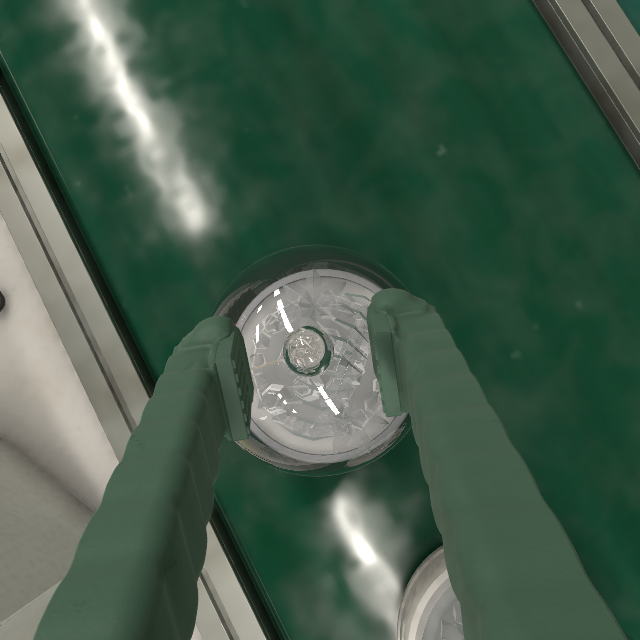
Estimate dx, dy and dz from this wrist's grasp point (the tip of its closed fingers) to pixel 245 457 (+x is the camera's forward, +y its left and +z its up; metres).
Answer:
(0.226, 0.056, -0.097)

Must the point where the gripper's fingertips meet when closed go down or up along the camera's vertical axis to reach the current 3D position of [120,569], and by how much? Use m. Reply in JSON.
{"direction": "down", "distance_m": 0.030}

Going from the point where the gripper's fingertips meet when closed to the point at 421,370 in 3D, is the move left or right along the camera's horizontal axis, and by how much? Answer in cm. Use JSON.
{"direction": "right", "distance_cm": 3.4}

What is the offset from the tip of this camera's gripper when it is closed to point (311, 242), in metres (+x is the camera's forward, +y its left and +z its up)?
(0.244, 0.003, 0.079)

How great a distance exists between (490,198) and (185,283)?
264mm

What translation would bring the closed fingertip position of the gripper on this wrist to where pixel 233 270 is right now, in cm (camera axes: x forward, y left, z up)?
(24.4, 6.8, 5.5)

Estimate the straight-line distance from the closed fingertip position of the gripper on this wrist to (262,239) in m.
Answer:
0.263

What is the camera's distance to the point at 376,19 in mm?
497

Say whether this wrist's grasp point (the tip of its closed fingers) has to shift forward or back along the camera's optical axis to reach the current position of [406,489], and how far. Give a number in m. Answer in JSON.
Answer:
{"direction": "forward", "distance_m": 0.218}

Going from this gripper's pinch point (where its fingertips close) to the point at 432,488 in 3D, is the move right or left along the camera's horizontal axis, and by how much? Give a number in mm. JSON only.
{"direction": "right", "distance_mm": 30}

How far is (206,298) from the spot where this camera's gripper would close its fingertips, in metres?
0.260

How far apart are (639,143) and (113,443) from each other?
49.3cm

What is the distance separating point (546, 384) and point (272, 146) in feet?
0.985

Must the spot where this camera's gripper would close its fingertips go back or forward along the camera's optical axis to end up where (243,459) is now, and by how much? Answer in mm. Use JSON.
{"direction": "forward", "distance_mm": 226}

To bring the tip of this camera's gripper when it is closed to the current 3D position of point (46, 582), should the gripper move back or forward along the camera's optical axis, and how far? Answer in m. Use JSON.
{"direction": "forward", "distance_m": 0.109}

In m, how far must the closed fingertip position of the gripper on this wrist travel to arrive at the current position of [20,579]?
0.237

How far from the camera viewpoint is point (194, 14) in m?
0.504

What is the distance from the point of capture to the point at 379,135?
48.5 centimetres

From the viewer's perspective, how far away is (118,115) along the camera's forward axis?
49.6cm

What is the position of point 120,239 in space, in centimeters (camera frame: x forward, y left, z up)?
(48.4, 16.9, 6.8)
